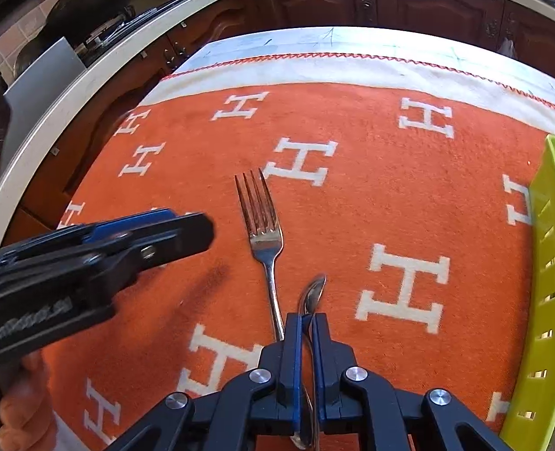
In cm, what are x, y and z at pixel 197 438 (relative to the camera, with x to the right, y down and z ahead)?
(-2.5, 6.0, 5.7)

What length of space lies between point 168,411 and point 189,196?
6.62 inches

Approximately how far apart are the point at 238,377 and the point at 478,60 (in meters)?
0.421

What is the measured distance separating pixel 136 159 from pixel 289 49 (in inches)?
9.42

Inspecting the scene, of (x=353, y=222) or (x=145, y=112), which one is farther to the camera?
(x=145, y=112)

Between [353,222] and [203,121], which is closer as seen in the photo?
[353,222]

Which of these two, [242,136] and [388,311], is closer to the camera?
[388,311]

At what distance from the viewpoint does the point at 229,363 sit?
0.134 metres

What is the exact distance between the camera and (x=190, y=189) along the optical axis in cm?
20.8

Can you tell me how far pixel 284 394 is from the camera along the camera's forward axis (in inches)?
2.73

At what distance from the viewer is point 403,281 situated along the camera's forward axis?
5.18 inches

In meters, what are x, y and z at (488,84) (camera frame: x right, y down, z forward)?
(0.224, -0.168, 0.199)

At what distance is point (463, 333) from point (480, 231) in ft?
0.214

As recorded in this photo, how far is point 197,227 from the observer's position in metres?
0.126

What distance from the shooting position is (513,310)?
103 millimetres

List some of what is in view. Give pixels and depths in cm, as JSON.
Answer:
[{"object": "steel spoon", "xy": [312, 296], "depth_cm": 13.8}, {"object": "steel fork", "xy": [260, 228], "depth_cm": 16.9}]

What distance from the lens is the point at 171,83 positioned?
13.59 inches

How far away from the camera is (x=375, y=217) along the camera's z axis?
15.5 centimetres
